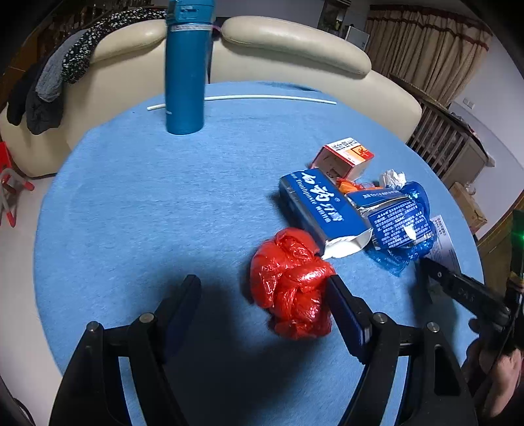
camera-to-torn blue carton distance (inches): 6.5
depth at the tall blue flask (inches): 7.3
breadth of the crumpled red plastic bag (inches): 2.0
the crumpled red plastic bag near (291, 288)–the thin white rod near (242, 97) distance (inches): 18.6
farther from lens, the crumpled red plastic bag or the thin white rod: thin white rod
